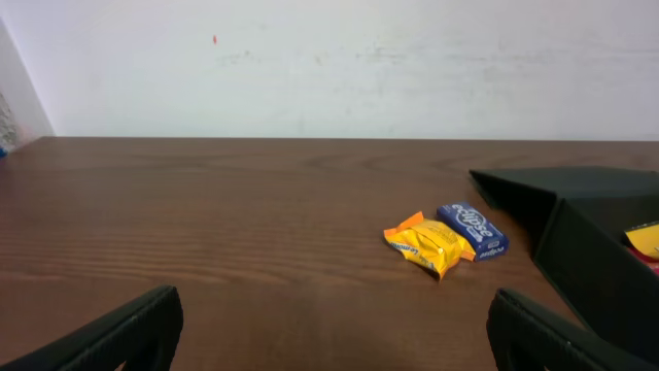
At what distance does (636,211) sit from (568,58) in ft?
1.086

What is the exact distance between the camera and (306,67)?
0.554m

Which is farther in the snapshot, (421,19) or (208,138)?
(208,138)

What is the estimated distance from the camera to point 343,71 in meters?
0.556

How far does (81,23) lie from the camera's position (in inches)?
20.78

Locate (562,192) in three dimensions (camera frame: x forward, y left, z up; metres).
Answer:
(0.310, -0.216, -0.006)

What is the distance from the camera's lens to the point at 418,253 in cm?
33.4

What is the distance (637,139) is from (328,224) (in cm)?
61.7

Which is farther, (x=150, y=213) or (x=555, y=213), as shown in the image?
(x=150, y=213)

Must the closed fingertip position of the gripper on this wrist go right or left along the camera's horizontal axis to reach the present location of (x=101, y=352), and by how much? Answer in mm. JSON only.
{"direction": "left", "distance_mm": 44}

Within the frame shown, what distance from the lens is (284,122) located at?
1.987 feet

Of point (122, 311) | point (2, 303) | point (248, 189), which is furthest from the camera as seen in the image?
point (248, 189)

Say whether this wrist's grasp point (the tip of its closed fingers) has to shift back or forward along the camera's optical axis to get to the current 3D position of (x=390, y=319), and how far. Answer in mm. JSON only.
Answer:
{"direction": "forward", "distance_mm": 189}

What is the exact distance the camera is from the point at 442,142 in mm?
598

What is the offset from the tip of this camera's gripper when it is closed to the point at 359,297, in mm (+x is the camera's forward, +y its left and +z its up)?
(210, -26, -68)

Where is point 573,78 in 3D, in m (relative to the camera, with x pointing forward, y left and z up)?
(0.554, -0.404, 0.180)

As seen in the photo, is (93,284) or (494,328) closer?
(494,328)

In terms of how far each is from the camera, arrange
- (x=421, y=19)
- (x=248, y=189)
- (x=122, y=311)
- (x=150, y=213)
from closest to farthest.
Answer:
(x=122, y=311), (x=150, y=213), (x=248, y=189), (x=421, y=19)

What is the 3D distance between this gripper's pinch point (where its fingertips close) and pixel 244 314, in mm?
221

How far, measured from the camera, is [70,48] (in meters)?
0.550

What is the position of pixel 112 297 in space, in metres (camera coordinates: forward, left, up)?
(0.304, 0.201, -0.102)

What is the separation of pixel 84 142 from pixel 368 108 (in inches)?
20.24

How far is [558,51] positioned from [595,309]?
1.447 ft

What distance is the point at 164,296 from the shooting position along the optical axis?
87 mm

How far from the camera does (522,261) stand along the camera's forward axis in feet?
1.130

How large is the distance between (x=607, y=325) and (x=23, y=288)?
1.662 ft

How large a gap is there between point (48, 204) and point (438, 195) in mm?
513
